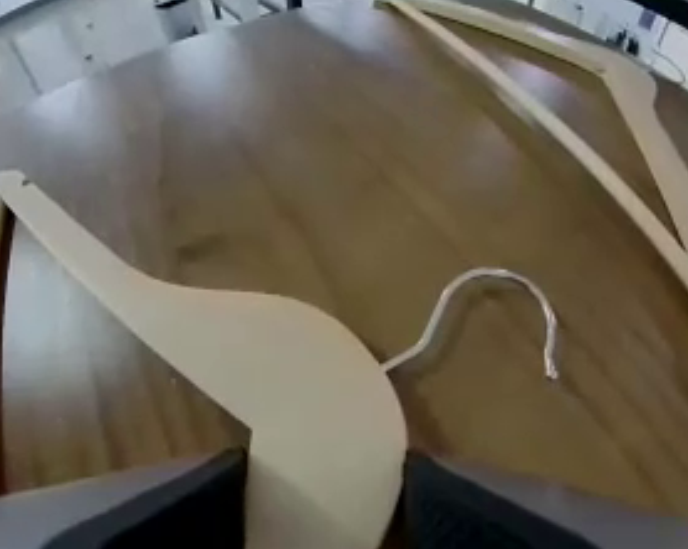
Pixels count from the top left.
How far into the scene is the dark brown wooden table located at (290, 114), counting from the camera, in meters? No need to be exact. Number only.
0.24
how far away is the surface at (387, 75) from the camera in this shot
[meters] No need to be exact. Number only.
0.26
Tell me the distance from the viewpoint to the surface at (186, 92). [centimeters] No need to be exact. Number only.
26
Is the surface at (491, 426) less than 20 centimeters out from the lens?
Yes.
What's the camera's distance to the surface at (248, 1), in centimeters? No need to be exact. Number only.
97
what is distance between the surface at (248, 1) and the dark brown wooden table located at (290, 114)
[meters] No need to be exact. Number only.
1.07
